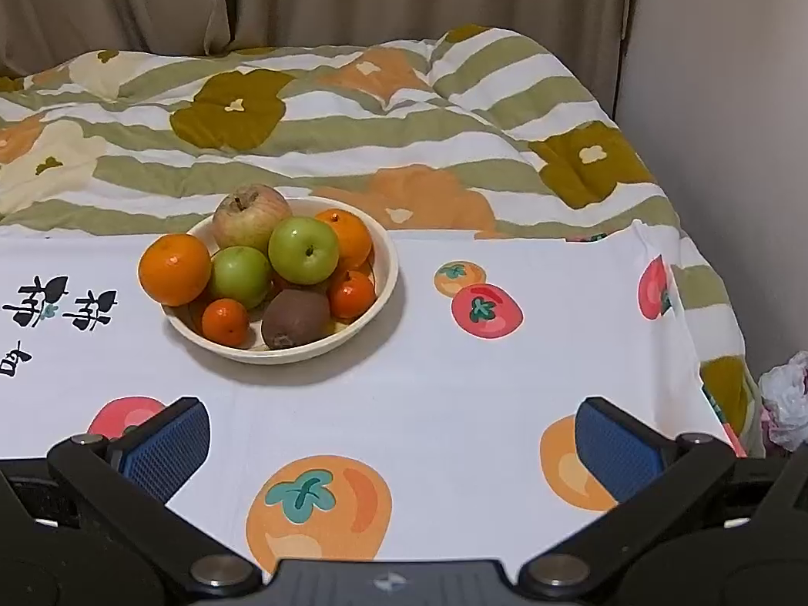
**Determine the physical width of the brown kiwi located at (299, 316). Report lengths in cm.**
about 5.0cm

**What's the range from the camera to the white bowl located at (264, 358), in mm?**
about 399mm

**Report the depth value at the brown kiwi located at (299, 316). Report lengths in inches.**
about 16.4in

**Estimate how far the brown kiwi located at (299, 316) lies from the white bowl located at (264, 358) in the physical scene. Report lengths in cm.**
about 4.0cm

